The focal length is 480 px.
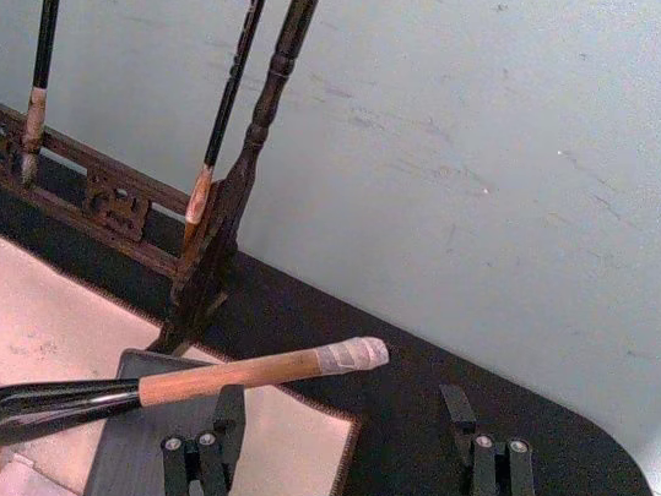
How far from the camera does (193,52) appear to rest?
43.6 cm

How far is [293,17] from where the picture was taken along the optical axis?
247 mm

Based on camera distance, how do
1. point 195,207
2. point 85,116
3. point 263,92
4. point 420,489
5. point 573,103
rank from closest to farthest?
1. point 263,92
2. point 195,207
3. point 420,489
4. point 573,103
5. point 85,116

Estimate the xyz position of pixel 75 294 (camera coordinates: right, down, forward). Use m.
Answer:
(-0.184, 0.034, 0.342)

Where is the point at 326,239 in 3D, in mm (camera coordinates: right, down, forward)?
(-4, -8, 468)

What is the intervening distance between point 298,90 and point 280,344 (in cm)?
22.0

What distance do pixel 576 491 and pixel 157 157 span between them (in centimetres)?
47.1

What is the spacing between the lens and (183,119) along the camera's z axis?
46.2 cm

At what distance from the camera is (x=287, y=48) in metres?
0.253

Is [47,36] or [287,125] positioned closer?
[47,36]

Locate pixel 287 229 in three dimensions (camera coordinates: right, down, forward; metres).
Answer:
(-0.042, -0.018, 0.474)

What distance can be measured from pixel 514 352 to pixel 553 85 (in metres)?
0.241

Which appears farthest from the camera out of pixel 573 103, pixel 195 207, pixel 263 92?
pixel 573 103

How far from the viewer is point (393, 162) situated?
42.6 cm

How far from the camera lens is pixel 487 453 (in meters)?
0.135

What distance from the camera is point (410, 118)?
0.409m

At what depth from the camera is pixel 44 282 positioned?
34.1cm

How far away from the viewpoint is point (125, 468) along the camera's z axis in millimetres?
205

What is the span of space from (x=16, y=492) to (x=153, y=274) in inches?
7.70

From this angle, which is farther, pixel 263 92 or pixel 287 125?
pixel 287 125

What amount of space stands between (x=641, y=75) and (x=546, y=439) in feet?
0.969

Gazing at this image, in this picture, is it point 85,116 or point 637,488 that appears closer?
point 637,488

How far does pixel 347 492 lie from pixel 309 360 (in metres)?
0.118
